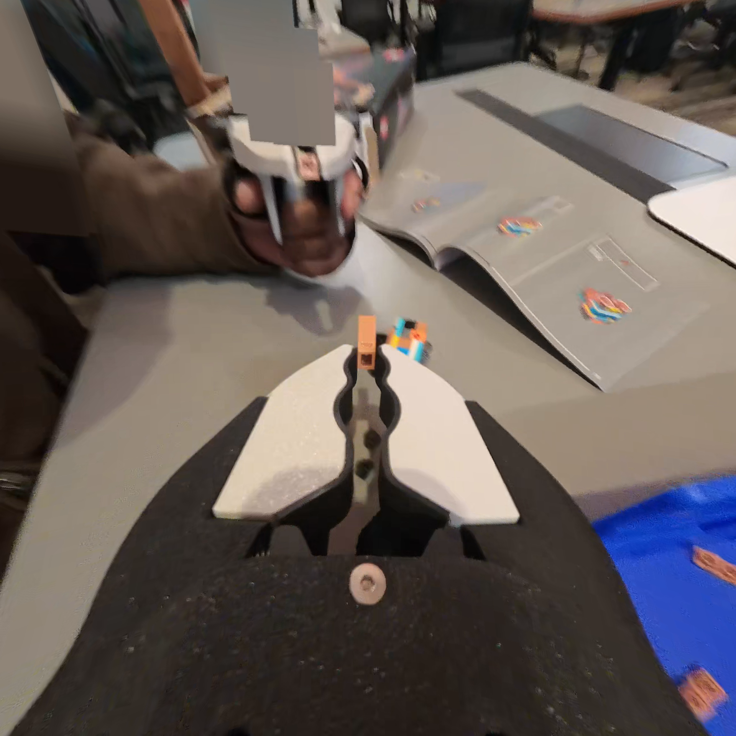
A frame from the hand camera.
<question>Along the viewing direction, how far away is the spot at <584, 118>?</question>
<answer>Depth: 457 mm.</answer>
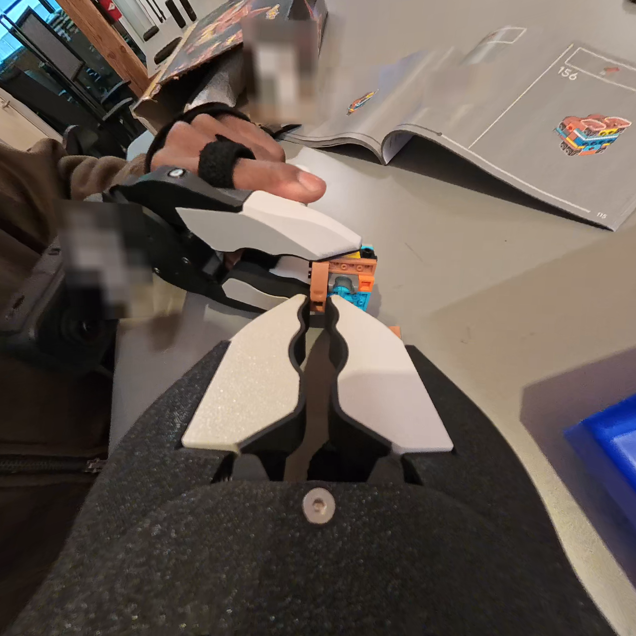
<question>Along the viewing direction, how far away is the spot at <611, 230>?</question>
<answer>Depth: 152 mm.</answer>
